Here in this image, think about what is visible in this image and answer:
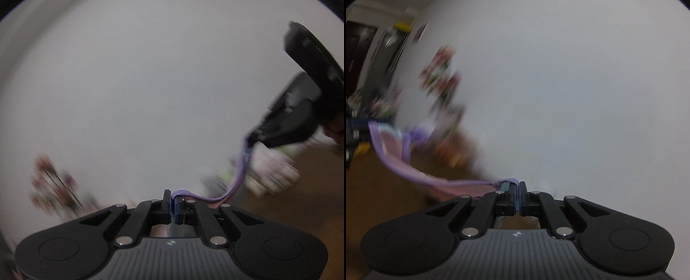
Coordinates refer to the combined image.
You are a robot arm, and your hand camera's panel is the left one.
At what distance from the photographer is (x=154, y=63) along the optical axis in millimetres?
724

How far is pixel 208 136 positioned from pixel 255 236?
2.342 feet

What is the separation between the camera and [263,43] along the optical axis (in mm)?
638

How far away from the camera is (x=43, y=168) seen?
2.200 feet

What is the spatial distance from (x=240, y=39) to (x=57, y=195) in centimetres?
132.1

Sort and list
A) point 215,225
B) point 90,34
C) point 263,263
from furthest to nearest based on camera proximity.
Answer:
point 90,34, point 215,225, point 263,263

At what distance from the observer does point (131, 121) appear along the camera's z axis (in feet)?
2.549

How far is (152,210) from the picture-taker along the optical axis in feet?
0.331

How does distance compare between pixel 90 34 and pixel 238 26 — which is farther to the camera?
pixel 90 34

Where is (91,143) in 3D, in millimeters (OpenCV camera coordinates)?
(-450, -72, 814)

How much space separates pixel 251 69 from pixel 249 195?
0.630 metres

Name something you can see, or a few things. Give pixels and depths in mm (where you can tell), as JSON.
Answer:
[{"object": "white wall", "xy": [151, 86], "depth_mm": 744}, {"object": "purple garment", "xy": [234, 185]}]

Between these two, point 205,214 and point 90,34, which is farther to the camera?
point 90,34

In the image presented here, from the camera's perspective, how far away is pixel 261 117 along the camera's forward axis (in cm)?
70.1

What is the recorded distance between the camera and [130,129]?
0.782 metres

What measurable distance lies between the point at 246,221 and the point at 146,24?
102.6 cm

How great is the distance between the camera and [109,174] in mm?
824

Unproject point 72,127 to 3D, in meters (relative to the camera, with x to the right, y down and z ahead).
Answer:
(-0.599, -0.174, 0.815)
